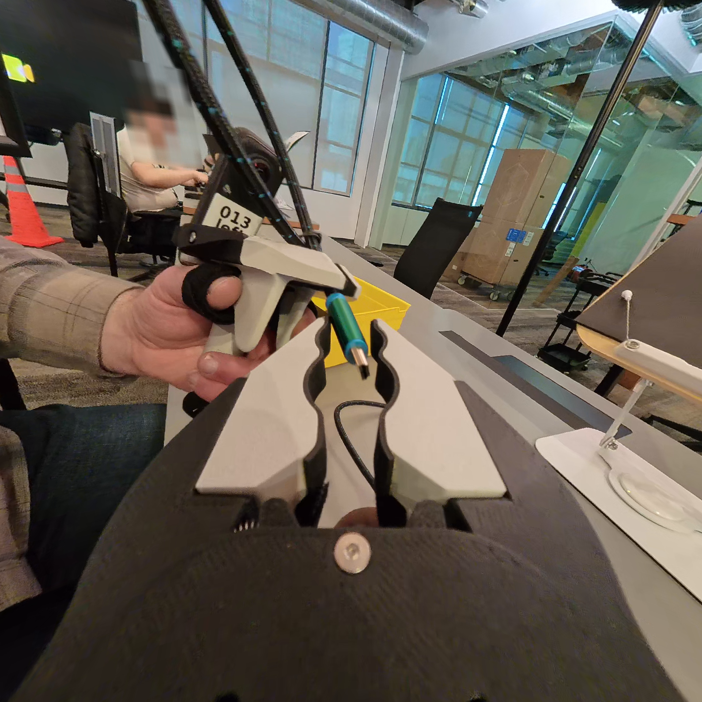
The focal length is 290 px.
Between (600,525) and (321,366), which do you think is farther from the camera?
(600,525)

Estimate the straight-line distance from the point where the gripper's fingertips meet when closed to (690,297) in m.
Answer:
0.439

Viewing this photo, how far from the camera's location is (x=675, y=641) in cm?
24.2

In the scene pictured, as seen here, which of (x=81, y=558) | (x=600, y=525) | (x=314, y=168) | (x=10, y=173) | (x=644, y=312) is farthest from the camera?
(x=314, y=168)

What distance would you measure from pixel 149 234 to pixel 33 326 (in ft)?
6.789

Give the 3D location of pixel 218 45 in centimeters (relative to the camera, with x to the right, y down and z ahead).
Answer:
(-163.5, -375.4, 362.4)

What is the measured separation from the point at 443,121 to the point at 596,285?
4.450m

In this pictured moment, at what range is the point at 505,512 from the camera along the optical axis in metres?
0.060

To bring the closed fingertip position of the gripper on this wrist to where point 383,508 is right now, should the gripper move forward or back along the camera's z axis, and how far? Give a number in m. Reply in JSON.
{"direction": "forward", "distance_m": 0.129}

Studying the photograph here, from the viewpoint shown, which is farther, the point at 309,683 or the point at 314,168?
the point at 314,168

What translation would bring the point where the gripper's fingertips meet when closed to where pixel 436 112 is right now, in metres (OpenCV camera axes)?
(1.386, -3.865, 4.629)

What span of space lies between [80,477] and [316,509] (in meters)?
0.232

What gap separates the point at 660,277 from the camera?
0.371 m

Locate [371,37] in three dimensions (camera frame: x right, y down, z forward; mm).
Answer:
(284, -4311, 4045)

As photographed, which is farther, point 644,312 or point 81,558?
point 644,312

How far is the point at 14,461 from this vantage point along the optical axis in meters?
0.268

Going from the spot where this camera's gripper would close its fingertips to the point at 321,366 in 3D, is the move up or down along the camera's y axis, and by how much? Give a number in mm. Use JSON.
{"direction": "down", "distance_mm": 20}

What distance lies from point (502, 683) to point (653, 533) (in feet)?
1.501

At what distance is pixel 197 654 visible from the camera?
0.129 ft

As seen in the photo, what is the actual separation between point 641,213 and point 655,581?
5165mm

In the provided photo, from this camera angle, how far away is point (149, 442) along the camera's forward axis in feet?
1.133

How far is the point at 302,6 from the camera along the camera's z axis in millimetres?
3768

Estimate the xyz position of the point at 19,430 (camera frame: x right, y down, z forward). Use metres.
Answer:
(-0.334, 0.080, 0.297)

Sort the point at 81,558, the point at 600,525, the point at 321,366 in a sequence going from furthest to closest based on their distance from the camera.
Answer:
the point at 600,525, the point at 81,558, the point at 321,366

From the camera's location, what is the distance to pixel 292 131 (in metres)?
4.388

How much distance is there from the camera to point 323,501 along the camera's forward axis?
11.50 inches

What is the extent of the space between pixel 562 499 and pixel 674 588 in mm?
394
